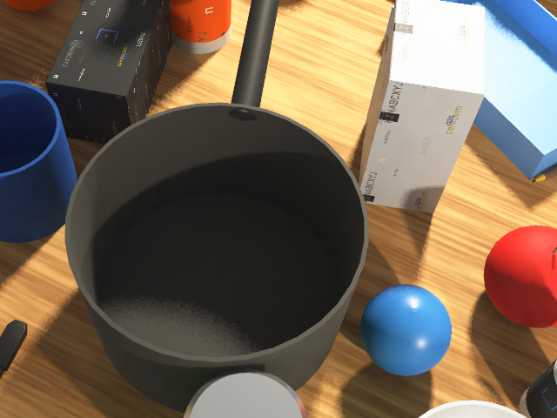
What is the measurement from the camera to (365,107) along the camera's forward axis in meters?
0.716

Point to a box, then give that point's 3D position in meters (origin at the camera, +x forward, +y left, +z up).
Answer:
(422,102), at (0.542, -0.102, 0.076)

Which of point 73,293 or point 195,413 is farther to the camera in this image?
point 73,293

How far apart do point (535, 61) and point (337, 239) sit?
0.317 meters

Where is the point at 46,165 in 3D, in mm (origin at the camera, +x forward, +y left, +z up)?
(562, 170, 32)

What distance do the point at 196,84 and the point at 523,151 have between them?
0.304 meters

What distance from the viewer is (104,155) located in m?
0.534

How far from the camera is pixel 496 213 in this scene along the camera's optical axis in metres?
0.661

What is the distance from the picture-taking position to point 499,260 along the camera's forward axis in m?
0.573

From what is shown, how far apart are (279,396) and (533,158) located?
0.346 m

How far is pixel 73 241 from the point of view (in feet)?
1.657

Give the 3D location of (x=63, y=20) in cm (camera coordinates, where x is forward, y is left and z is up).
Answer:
(75.3, 21.1, 18.6)

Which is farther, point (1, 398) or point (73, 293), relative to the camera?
point (73, 293)

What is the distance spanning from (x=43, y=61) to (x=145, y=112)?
0.396 feet

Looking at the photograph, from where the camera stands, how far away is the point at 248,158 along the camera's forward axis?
0.606 meters

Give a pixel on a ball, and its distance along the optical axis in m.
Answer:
(406,329), 0.528 m

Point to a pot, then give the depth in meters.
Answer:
(218, 239), 0.625 meters

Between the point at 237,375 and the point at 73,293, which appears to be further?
the point at 73,293

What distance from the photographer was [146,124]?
1.800 feet

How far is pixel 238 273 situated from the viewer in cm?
61.0
